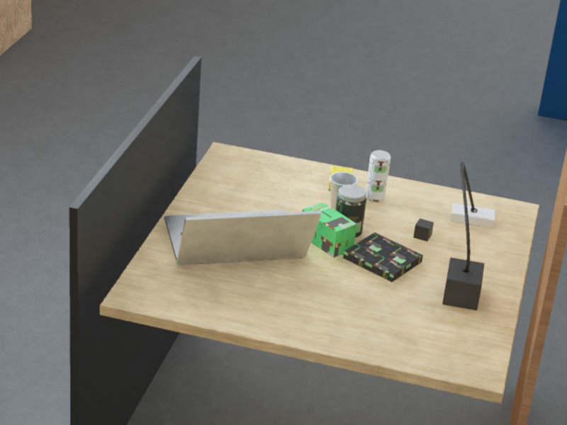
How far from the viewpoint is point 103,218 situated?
3.07m

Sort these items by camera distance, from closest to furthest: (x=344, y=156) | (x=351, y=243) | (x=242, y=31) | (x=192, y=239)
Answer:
(x=192, y=239)
(x=351, y=243)
(x=344, y=156)
(x=242, y=31)

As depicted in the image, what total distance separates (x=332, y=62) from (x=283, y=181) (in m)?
2.36

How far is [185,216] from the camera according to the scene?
334.8cm

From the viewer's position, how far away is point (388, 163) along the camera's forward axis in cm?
345.6

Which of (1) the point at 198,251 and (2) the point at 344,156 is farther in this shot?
(2) the point at 344,156

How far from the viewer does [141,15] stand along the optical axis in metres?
6.13

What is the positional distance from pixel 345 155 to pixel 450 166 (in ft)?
1.34

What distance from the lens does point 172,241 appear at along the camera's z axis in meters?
3.24

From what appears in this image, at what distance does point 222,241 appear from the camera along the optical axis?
122.37 inches

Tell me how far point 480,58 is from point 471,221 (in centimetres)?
270.5

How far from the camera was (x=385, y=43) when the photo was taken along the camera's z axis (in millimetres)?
6077

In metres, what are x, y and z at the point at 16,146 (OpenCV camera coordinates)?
(-1.004, -0.247, 4.942)

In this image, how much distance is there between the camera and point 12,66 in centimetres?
554.4

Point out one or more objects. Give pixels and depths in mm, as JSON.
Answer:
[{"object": "box", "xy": [332, 230], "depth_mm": 3225}, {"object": "block", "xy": [423, 229], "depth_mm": 3346}]

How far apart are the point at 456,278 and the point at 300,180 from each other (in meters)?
0.66

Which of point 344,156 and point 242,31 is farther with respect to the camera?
point 242,31

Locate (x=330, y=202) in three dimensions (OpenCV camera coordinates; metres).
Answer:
(0.123, -0.025, 3.429)
